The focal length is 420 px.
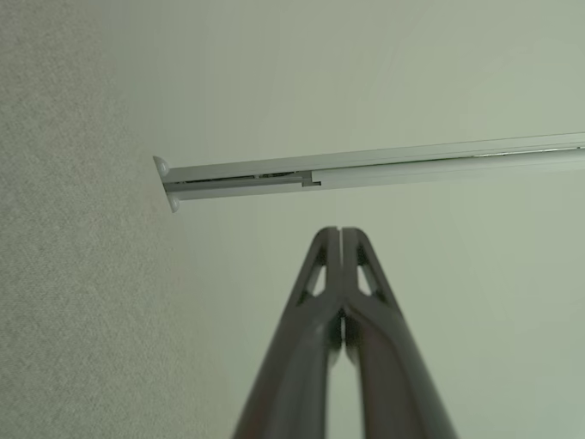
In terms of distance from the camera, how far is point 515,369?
1032 mm

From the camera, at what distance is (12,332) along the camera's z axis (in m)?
0.210

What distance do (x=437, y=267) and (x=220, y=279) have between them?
45.5cm

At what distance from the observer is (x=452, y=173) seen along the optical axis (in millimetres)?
747

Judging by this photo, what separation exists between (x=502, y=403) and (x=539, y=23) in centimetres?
98.5

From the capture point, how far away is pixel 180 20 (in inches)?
25.02

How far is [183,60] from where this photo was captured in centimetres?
66.8

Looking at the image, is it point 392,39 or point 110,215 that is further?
point 392,39

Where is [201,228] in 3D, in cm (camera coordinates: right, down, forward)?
(-17.0, 1.6, 84.1)

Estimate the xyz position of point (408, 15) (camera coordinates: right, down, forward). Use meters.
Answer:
(0.174, -0.308, 0.609)

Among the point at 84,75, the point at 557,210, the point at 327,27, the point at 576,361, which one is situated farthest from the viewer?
the point at 576,361

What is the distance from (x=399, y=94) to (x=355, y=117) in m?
0.082

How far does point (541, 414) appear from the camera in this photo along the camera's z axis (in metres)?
1.134

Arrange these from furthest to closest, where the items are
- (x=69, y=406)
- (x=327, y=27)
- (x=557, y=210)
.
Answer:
1. (x=557, y=210)
2. (x=327, y=27)
3. (x=69, y=406)

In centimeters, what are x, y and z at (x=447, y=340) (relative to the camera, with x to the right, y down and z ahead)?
(37.5, 29.3, 98.1)

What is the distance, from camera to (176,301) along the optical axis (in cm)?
42.0

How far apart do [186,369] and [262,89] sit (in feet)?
1.461

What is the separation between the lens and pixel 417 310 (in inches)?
36.67

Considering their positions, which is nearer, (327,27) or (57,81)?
(57,81)

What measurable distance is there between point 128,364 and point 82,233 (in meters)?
0.099

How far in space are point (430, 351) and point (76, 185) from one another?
3.062 ft

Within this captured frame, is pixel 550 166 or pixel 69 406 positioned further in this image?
pixel 550 166

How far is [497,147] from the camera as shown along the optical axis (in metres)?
0.715
